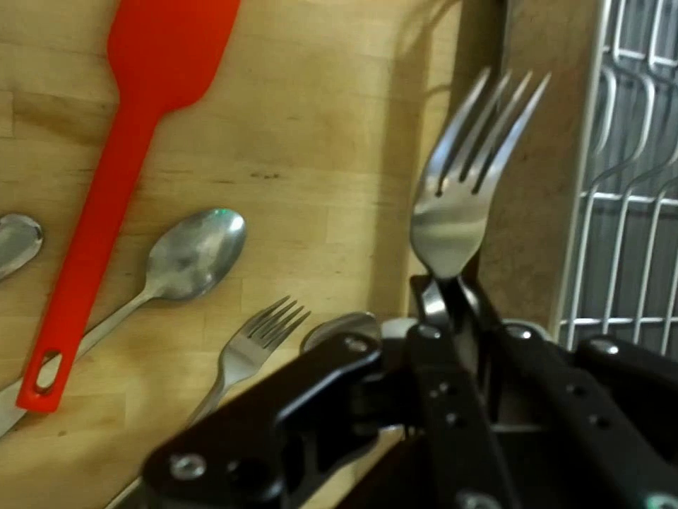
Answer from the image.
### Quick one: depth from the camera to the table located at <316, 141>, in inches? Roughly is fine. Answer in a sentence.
That's 13 in.

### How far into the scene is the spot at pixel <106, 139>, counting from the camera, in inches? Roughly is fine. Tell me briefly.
11 in.

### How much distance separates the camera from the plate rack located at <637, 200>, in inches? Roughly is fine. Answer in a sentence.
It's about 14 in away.

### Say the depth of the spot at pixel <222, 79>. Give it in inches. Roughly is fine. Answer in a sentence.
That's 12 in.

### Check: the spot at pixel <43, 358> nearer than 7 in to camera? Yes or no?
no

